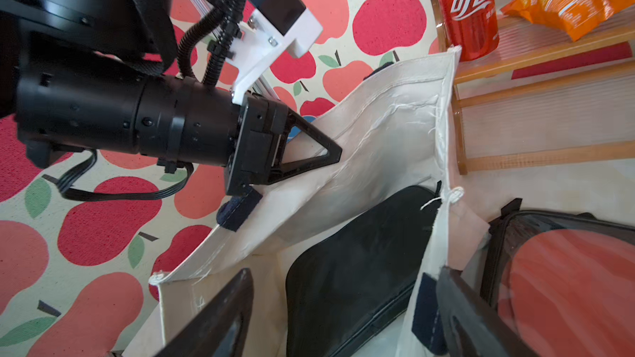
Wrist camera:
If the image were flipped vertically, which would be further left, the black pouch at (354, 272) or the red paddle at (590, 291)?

the black pouch

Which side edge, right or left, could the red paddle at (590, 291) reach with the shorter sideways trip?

right

